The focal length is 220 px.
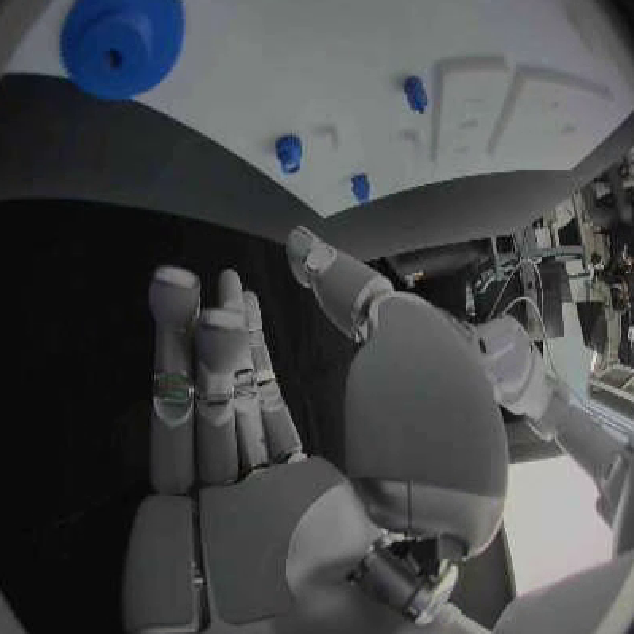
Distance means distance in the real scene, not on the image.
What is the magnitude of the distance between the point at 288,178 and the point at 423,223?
342 mm

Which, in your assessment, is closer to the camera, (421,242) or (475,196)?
(475,196)

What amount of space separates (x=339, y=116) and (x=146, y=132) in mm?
145

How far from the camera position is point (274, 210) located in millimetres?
287

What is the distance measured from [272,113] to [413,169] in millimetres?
172

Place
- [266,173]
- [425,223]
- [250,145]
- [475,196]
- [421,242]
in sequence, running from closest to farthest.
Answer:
[250,145] → [266,173] → [475,196] → [425,223] → [421,242]

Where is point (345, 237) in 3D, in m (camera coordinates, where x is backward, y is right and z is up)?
(-0.461, 0.064, 0.142)

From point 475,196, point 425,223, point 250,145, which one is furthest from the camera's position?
point 425,223

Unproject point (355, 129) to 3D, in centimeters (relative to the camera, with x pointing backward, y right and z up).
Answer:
(-15.4, 3.3, 12.7)

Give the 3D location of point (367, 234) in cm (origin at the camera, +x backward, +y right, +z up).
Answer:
(-45.9, 11.4, 14.9)

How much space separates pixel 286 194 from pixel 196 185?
0.363ft

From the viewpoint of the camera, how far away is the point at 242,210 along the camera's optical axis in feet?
0.86

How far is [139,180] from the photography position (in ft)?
0.46

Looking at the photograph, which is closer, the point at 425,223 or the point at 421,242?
the point at 425,223

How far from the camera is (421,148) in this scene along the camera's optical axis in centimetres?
17.9

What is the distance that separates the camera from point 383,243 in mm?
556

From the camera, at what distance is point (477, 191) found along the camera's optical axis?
27.6 centimetres

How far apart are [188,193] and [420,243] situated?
1.965 feet

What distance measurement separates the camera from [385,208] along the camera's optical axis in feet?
1.11

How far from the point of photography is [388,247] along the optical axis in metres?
0.58

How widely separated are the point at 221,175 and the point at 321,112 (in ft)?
0.37

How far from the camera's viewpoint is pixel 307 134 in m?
0.15
